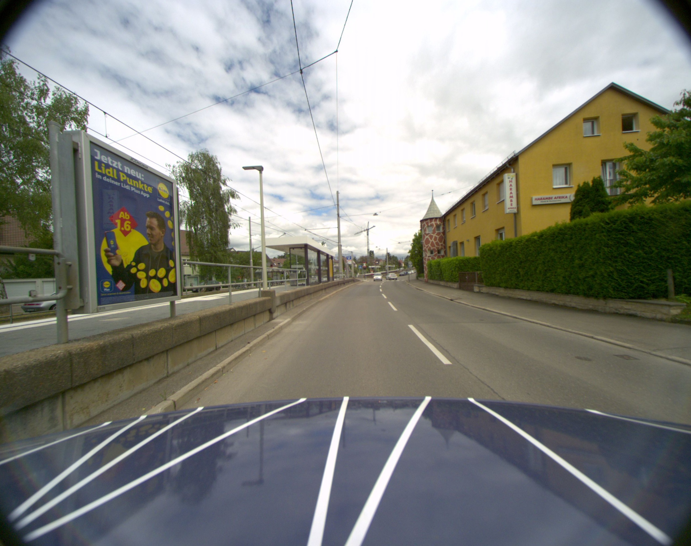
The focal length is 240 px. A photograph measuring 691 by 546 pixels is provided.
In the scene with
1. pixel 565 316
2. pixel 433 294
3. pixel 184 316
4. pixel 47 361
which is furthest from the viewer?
pixel 433 294

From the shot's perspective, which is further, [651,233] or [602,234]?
[602,234]

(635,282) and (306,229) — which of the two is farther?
(306,229)

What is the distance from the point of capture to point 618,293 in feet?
22.5

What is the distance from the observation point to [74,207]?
2.40 m

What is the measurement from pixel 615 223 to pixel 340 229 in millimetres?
24897

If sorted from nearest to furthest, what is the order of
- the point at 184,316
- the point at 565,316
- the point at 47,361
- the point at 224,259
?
the point at 47,361, the point at 184,316, the point at 565,316, the point at 224,259

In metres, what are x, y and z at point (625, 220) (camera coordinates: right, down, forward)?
(7.60, -1.51, 6.63)

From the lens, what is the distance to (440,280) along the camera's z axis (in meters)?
24.9

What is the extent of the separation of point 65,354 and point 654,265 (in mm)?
11690

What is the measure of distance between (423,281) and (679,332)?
29.3 meters

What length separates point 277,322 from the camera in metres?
7.85

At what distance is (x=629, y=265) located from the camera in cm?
666

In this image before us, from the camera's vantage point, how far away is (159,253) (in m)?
3.44

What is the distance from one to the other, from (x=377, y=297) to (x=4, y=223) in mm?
19296

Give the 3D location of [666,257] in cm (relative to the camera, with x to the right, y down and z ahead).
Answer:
(813, -45, 617)

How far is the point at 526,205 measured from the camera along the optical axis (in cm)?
1492

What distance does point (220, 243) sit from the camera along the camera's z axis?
2414cm

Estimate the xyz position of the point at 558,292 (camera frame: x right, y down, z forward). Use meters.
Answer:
(7.83, 0.61, 8.96)

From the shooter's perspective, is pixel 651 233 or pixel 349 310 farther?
pixel 349 310

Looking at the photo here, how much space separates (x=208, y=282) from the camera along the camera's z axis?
22.3m

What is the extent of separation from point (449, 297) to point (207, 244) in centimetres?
2146

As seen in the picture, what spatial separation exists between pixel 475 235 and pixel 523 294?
485 inches
